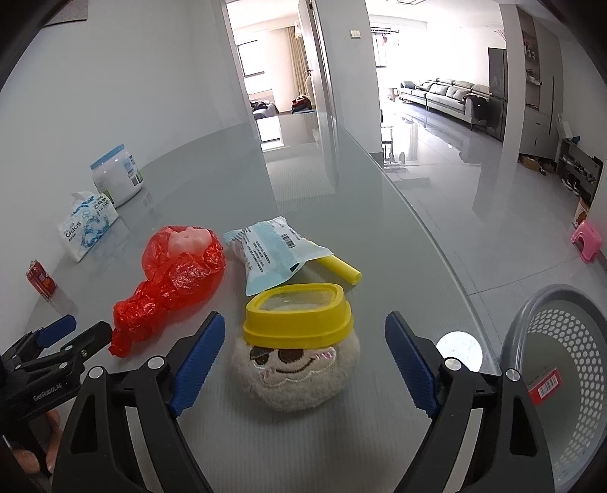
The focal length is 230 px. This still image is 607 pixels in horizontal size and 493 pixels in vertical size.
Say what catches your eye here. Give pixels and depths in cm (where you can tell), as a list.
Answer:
- yellow tube [342,269]: 19.7 cm
- red bag [175,281]: 18.3 cm
- beige plush toy [300,376]: 11.1 cm
- pink stool [586,241]
- yellow lid [298,322]: 12.1 cm
- grey perforated basket [562,290]

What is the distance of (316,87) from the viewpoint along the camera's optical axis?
2.153 metres

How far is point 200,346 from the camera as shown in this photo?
8.5cm

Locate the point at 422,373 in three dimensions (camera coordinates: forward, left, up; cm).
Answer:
(7.0, -4.3, -4.2)

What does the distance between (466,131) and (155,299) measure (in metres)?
4.585

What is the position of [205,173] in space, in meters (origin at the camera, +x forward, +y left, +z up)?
(0.486, 0.234, 0.202)

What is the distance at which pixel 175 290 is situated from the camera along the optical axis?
0.600 ft

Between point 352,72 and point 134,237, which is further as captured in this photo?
point 352,72

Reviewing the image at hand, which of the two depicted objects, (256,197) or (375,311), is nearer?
(375,311)

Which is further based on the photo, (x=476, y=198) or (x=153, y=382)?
(x=476, y=198)

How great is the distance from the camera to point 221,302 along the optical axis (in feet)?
0.680

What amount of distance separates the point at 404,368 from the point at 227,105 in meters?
2.259

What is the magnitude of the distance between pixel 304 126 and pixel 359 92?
1.574 m

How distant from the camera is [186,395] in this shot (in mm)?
66

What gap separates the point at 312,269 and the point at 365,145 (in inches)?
88.96

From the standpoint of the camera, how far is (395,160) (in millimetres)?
2112

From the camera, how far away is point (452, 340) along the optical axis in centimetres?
14.3

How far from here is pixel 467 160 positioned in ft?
6.598
